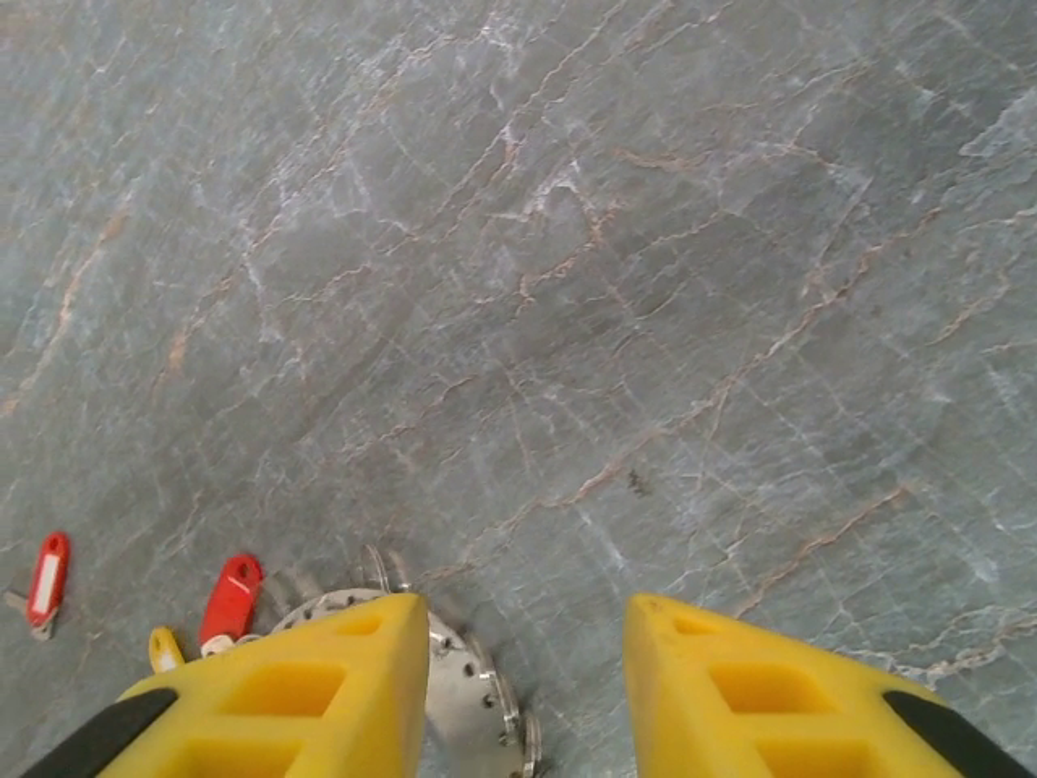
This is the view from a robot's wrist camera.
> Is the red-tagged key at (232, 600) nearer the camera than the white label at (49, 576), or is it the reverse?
red-tagged key
